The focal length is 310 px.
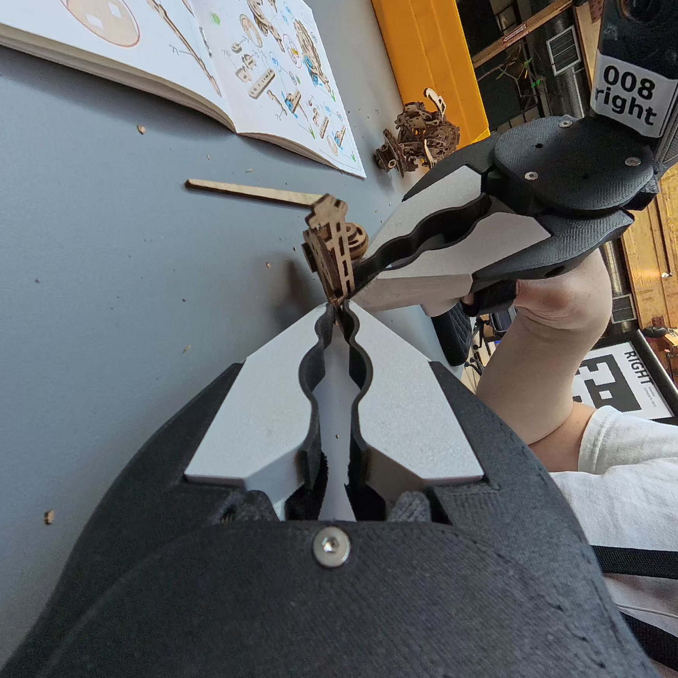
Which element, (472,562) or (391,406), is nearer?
(472,562)

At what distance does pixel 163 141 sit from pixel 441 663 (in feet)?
0.517

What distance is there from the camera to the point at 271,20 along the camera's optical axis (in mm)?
189

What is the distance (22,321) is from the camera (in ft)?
0.239

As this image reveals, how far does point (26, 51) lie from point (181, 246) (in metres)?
0.060

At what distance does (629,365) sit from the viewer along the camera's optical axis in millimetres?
721

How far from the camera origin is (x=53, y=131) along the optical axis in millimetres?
85

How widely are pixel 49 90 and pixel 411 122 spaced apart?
1.229ft

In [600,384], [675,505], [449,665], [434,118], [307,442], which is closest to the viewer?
[449,665]

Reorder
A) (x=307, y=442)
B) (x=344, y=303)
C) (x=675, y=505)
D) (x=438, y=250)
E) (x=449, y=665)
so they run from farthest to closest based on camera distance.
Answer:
(x=675, y=505) → (x=438, y=250) → (x=344, y=303) → (x=307, y=442) → (x=449, y=665)

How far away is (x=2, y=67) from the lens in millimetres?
79

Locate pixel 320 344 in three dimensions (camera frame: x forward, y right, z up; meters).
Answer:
(0.106, -0.006, -0.001)

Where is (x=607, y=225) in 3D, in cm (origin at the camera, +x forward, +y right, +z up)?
(13.7, 12.0, 5.1)

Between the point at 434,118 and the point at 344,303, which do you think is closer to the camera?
the point at 344,303

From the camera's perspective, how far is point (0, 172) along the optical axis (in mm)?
75

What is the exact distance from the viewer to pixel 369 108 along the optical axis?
0.332 m

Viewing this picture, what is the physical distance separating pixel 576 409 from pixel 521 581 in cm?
37.6

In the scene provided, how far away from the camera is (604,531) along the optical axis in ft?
0.756

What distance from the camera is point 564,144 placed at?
15.4 centimetres

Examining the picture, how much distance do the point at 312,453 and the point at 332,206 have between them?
9.4 cm

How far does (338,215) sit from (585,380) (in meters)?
0.894

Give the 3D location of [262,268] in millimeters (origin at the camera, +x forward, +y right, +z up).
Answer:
(143, -36, 33)

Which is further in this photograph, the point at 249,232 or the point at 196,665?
the point at 249,232
